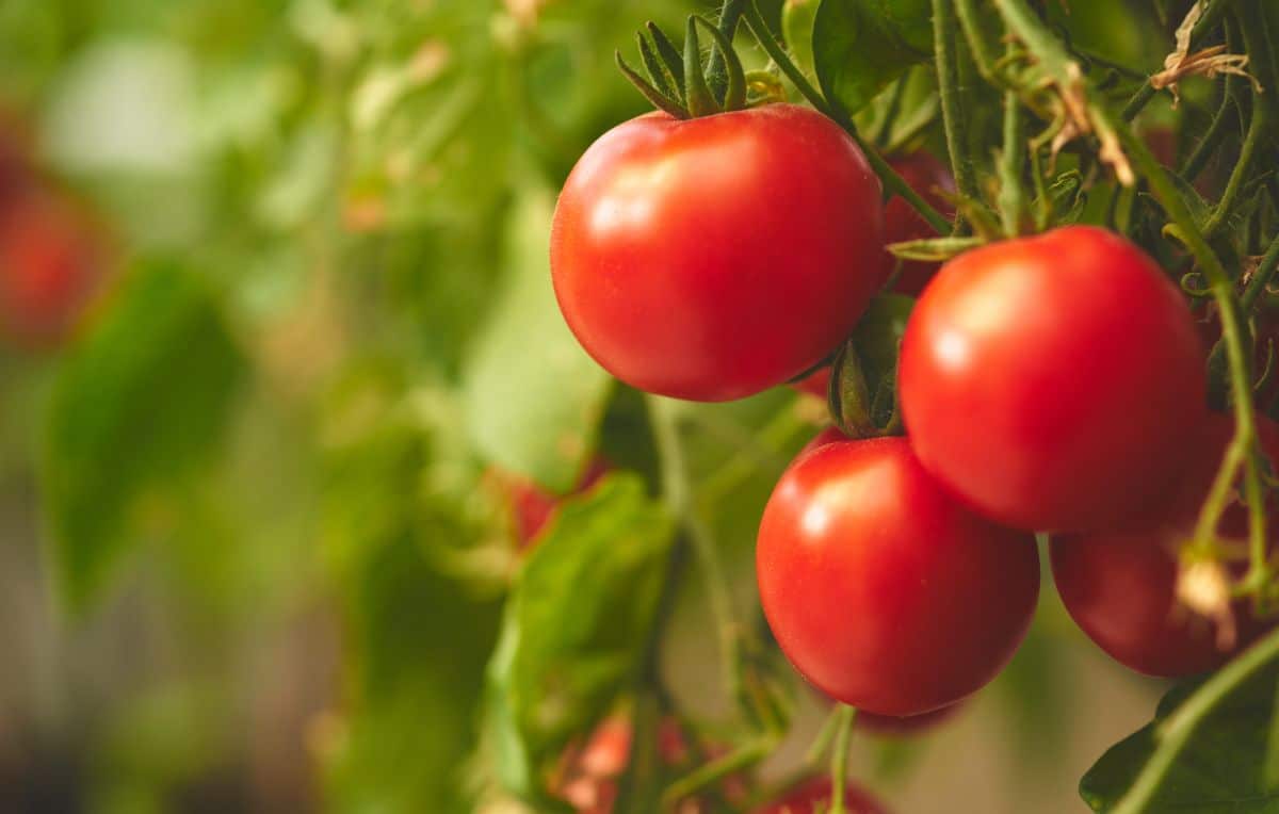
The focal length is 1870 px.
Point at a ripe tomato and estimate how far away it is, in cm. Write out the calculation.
Position in the image: (717, 248)
Endpoints: (556, 292), (881, 205)
Size in pixels = sqrt((881 - 556)^2 + (292 - 205)^2) = 336 px
Physical size: about 6.3 cm
Distance = focal length * physical size / size in pixels = 1870 * 6.3 / 336 = 35.1 cm
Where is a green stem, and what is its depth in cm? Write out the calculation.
Position in the image: (695, 531)
Endpoints: (651, 395), (735, 694)
Size in pixels = sqrt((735 - 651)^2 + (694 - 395)^2) = 311 px
Physical size: about 8.6 cm
Distance = focal length * physical size / size in pixels = 1870 * 8.6 / 311 = 51.7 cm
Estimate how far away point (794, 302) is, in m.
0.345
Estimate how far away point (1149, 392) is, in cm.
32.1
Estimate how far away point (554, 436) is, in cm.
49.7
